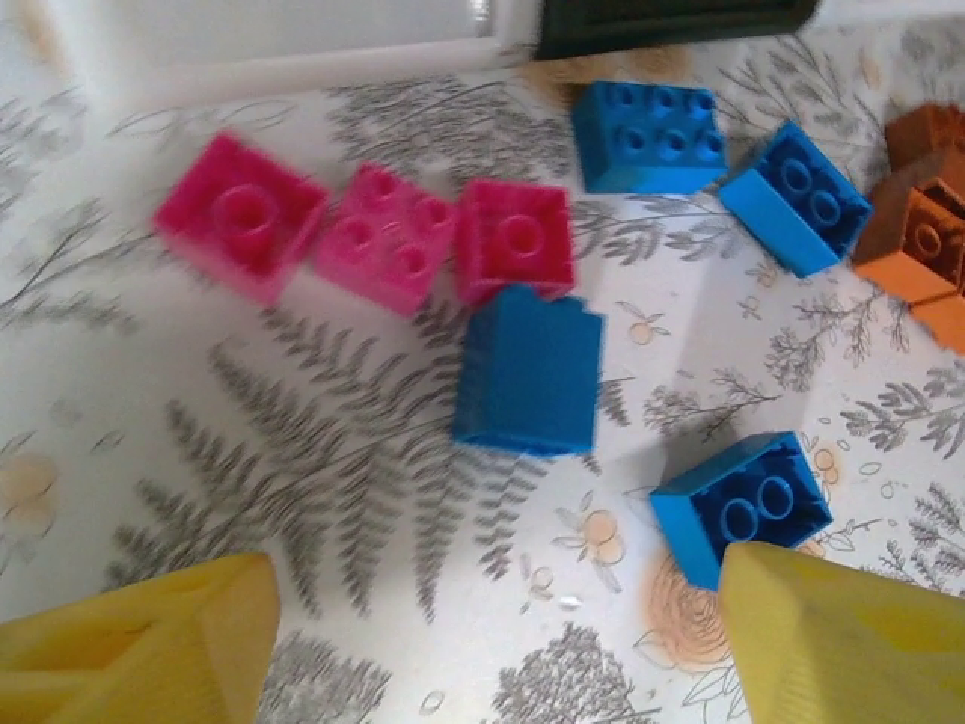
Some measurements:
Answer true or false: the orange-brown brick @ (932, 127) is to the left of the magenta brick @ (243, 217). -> false
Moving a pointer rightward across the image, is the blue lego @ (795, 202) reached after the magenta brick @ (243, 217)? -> yes
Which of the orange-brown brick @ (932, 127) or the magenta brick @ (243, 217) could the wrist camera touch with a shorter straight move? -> the magenta brick
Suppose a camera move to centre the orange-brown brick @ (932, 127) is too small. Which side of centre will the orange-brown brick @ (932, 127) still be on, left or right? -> right
